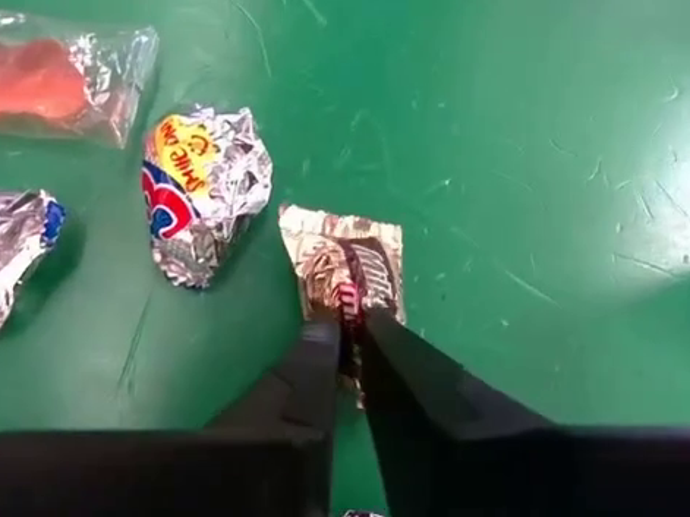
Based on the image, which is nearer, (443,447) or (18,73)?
(443,447)

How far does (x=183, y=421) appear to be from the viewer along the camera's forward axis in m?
0.10

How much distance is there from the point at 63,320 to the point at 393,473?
0.07 meters

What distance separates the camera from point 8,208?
9.2 cm

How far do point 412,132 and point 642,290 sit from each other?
8.4cm

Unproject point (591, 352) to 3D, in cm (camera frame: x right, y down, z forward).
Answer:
(6.8, 2.6, 13.6)

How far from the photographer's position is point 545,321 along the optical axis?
135 millimetres

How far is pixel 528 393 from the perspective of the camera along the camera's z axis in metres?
0.13

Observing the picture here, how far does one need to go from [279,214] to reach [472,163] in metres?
0.06

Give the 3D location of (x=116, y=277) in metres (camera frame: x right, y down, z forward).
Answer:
(-0.052, 0.004, 0.104)

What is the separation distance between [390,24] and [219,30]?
0.174ft

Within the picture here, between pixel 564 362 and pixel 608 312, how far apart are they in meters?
0.02

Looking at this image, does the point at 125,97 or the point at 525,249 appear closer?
the point at 125,97

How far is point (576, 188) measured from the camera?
15.1 centimetres

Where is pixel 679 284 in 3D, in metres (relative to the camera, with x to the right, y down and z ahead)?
(0.102, 0.008, 0.153)

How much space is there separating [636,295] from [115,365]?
14.4 centimetres

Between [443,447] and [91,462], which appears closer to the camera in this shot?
[91,462]

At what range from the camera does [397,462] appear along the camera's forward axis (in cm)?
7.9

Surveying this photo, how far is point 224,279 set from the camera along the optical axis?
11.2 cm

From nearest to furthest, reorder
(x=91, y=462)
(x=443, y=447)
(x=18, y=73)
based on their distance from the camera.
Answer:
1. (x=91, y=462)
2. (x=443, y=447)
3. (x=18, y=73)

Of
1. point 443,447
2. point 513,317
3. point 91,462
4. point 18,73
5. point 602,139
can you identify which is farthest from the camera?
point 602,139

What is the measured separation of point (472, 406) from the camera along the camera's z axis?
0.07 meters

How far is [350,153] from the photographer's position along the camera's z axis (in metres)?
0.13
